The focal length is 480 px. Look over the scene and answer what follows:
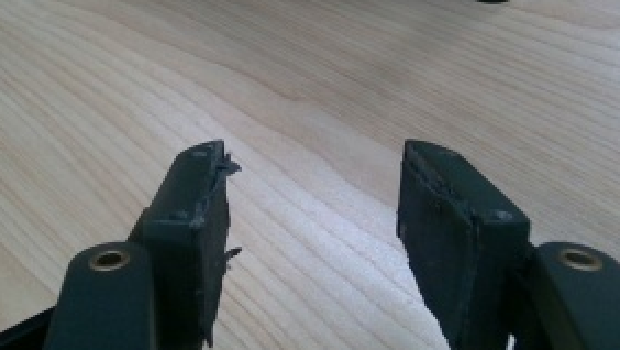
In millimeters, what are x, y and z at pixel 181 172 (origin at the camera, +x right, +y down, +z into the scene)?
(-24, 0, 89)

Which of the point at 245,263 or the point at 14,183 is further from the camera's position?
the point at 14,183

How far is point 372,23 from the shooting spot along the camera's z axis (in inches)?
8.08

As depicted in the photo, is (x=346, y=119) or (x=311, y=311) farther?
(x=346, y=119)

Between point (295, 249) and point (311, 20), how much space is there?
105 millimetres

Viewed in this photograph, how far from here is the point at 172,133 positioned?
0.195 metres

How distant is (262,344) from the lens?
15.3cm

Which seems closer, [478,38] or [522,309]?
[522,309]

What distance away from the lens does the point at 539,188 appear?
0.163m

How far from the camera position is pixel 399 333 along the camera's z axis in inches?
5.85

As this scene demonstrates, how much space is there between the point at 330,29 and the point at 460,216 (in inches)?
5.82

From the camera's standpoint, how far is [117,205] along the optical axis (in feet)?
0.599

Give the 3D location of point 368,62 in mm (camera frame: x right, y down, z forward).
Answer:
(24, -46, 196)

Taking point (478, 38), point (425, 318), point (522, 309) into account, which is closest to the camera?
point (522, 309)

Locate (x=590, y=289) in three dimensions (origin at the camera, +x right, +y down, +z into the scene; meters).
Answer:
(0.037, 0.015, 0.066)

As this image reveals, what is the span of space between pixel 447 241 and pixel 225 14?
17.5cm

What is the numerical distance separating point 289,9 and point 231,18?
0.027m

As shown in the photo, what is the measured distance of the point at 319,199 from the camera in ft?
0.564

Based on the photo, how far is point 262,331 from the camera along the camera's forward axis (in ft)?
0.507

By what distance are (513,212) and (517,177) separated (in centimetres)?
9.7

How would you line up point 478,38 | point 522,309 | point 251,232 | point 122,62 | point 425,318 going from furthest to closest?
point 122,62 → point 478,38 → point 251,232 → point 425,318 → point 522,309

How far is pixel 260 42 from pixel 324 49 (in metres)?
0.029

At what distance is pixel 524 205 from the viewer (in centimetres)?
16.1
